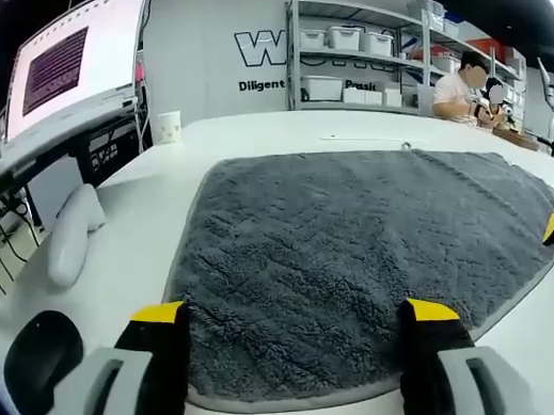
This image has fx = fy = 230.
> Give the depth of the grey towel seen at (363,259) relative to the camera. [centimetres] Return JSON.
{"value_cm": 14.7}
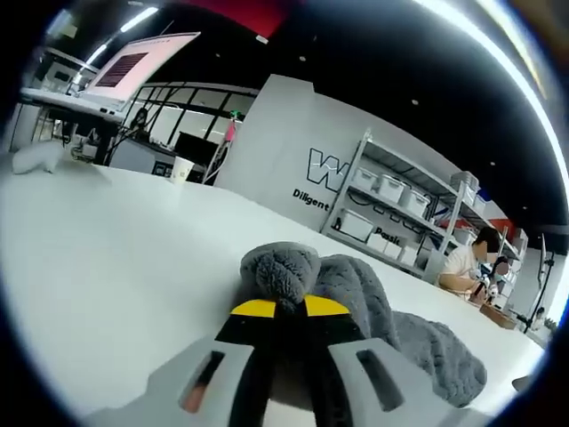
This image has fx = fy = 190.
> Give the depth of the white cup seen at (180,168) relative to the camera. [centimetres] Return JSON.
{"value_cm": 52.4}
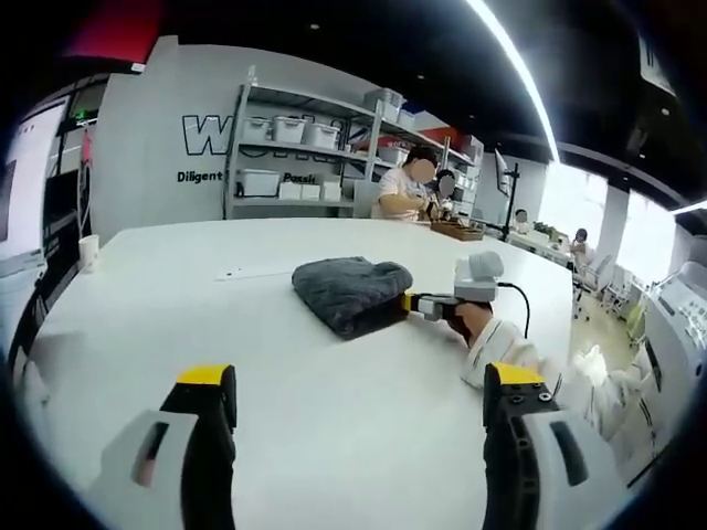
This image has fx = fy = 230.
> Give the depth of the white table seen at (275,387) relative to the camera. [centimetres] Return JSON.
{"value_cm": 22.7}
